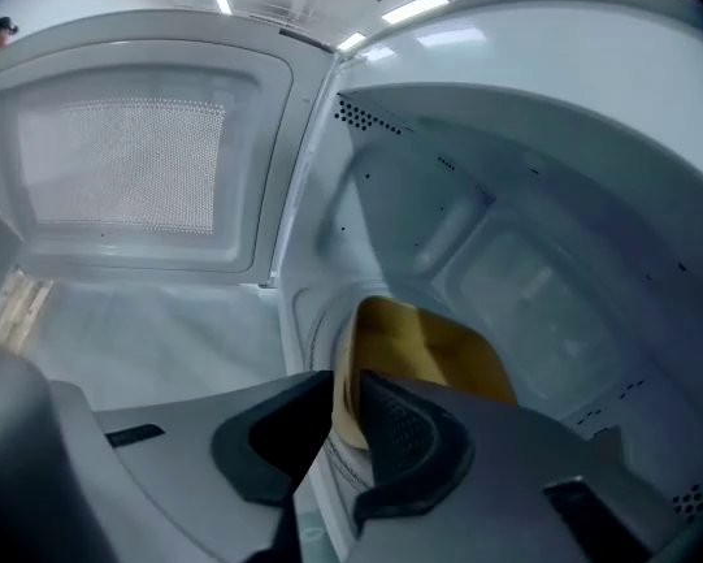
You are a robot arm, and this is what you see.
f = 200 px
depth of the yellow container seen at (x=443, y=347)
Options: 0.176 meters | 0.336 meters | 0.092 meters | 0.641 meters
0.176 meters
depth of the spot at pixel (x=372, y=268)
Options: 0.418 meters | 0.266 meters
0.266 meters
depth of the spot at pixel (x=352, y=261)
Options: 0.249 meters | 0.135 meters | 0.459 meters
0.249 meters
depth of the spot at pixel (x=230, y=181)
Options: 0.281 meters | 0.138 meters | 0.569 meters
0.138 meters
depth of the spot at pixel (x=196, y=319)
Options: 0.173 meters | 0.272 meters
0.173 meters
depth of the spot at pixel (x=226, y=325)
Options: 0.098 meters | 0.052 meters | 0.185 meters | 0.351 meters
0.185 meters
